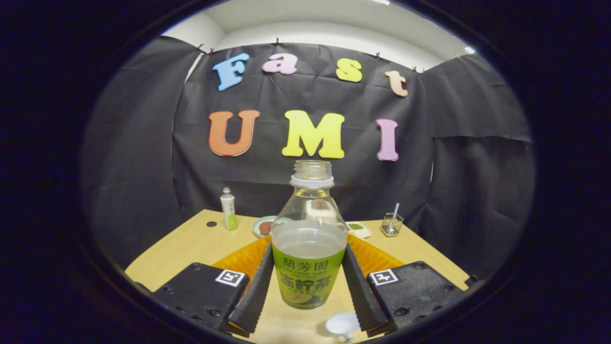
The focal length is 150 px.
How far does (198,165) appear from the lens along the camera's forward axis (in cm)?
73.1

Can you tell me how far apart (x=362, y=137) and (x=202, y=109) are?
1.014 m

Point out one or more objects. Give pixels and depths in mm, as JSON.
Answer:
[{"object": "upright bottle", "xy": [309, 238], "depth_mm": 99}]

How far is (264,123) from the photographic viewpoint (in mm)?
781

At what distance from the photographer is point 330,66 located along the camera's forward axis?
0.779 metres

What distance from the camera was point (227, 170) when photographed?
2.534 ft

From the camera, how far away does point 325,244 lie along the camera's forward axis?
98 millimetres

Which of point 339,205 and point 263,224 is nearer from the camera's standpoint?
point 263,224

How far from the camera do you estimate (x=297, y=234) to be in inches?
3.99

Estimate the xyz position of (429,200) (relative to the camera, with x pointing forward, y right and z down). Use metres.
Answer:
(0.861, 0.886, 0.218)

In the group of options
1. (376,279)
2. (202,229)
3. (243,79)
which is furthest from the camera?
(243,79)

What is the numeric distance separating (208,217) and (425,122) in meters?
1.583

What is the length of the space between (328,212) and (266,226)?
607mm

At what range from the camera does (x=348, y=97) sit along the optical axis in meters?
0.819

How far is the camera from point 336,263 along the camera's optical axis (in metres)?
0.103

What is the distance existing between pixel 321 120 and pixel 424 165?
0.795 meters

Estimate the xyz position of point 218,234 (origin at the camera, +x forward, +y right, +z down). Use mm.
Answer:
(520, -385, 289)

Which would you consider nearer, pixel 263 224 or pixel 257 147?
pixel 263 224
